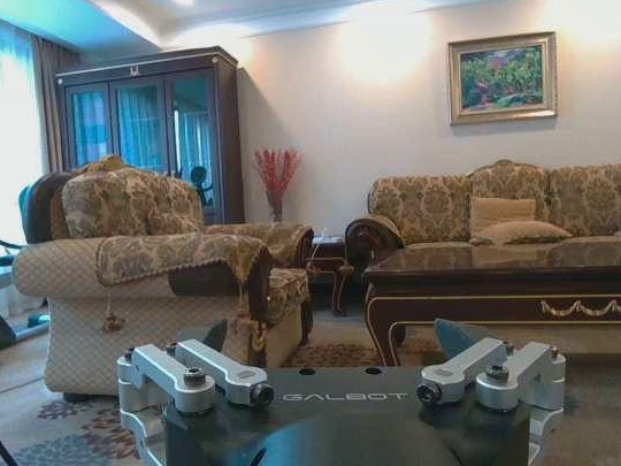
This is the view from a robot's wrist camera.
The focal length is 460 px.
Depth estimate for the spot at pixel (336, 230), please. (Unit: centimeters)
387.1 centimeters.
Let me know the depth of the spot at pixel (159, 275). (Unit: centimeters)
155.5 centimeters.
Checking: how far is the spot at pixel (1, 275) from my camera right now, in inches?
108.0 inches.
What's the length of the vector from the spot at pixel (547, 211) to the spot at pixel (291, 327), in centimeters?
216.0 centimeters.
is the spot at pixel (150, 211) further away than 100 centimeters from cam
Yes.
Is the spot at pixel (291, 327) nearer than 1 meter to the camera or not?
No.
